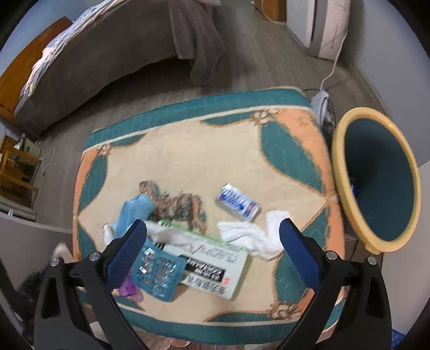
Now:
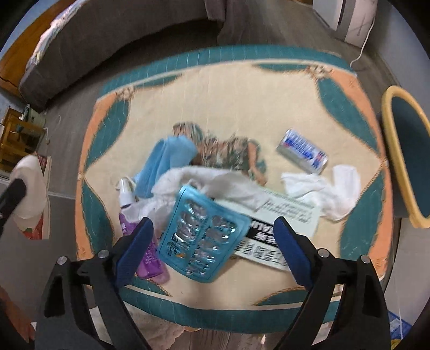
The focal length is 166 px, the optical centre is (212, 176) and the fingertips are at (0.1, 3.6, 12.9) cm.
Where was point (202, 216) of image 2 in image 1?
[153, 257]
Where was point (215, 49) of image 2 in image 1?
[170, 108]
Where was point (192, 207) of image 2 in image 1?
[146, 251]
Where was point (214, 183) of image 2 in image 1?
[159, 234]
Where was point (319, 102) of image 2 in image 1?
[260, 150]
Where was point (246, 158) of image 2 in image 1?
[191, 210]
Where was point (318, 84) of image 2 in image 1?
[261, 131]
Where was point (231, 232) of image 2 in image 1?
[173, 268]
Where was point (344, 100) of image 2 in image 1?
[287, 142]
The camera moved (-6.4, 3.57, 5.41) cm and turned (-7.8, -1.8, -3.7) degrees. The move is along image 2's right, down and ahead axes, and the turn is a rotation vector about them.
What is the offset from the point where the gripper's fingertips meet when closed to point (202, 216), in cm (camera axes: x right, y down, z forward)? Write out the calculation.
Match in image 1: (153, 257)
Lens distortion: too large to triangulate
Depth by eye ≈ 13.6 cm
Right of the camera = (x - centre x) × depth / focal length = (202 - 212) × 13.6 / 166 = -0.8 cm
Down from the camera = (y - centre y) × depth / focal length = (216 - 176) × 13.6 / 166 = 3.3 cm
Offset = (right, down, depth) - fingertips = (-0.8, 3.3, 13.6) - (0.1, 3.6, 12.9) = (-0.9, -0.3, 0.7) cm
Between the fingers? maybe
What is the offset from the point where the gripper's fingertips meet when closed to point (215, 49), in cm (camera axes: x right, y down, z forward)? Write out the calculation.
Match in image 1: (170, 108)
Lens distortion: too large to triangulate
Depth by eye ≈ 21.7 cm
Right of the camera ≈ 0.4 cm
Down from the camera ≈ -21.0 cm
Offset = (right, down, depth) - fingertips = (0.4, -21.0, 21.7) - (0.1, 3.6, 12.9) = (0.3, -24.6, 8.8) cm
Between the fingers? no
